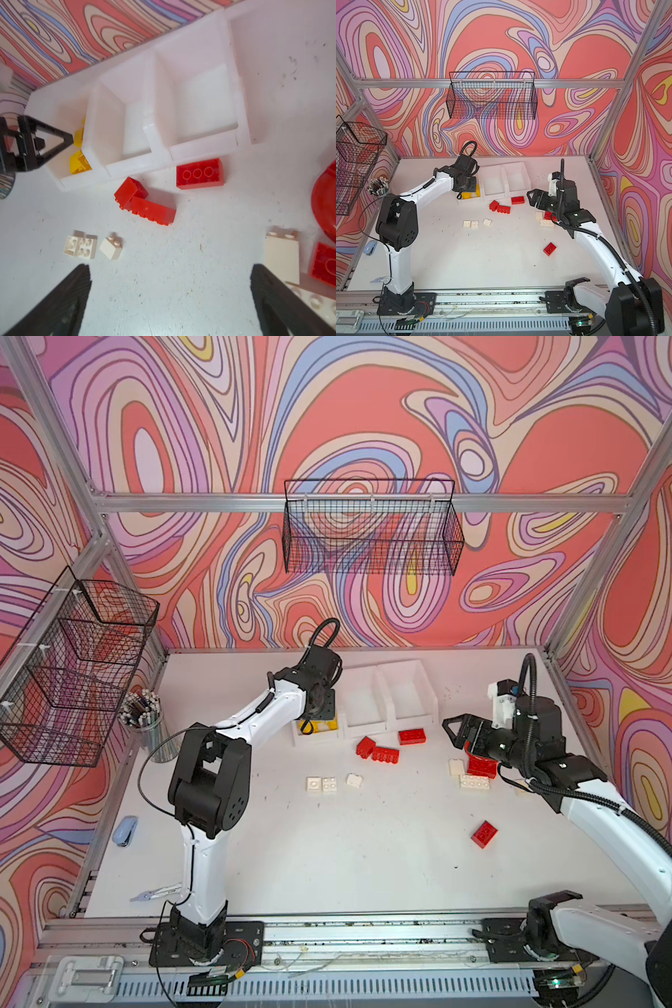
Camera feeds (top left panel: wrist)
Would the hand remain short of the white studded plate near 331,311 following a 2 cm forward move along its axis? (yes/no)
yes
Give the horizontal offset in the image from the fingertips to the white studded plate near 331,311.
0.146 m right
